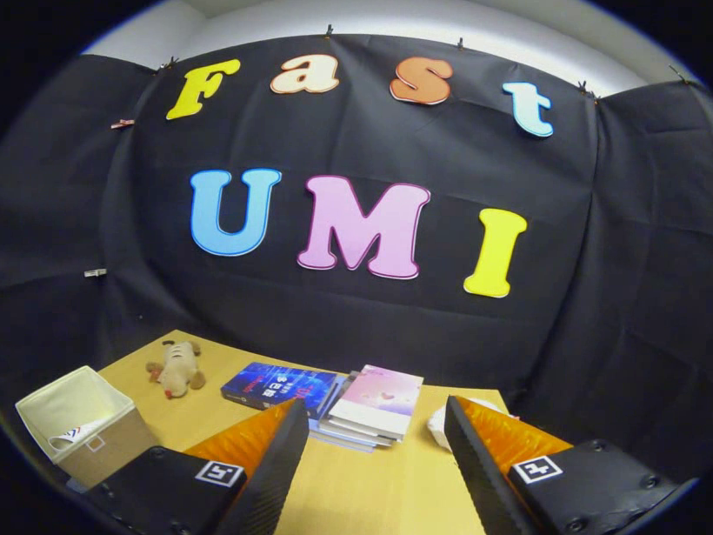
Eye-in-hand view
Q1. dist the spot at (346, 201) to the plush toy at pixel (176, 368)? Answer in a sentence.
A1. distance from the spot at (346, 201) to the plush toy at pixel (176, 368) is roughly 0.717 m

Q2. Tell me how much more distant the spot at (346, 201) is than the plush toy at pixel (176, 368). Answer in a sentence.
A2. The distance from the camera to the spot at (346, 201) minus the distance to the plush toy at pixel (176, 368) comes out to 0.217 m.

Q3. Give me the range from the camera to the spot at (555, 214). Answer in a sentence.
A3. In camera coordinates, the spot at (555, 214) has a depth of 0.752 m.

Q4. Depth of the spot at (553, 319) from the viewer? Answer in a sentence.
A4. Along the camera's viewing axis, the spot at (553, 319) is 0.807 m out.

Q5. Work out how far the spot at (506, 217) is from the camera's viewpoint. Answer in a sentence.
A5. Relative to the camera, the spot at (506, 217) sits at a depth of 0.775 m.

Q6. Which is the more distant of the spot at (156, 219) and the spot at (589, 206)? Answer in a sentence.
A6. Of the spot at (156, 219) and the spot at (589, 206), the one farther from the camera is the spot at (156, 219).

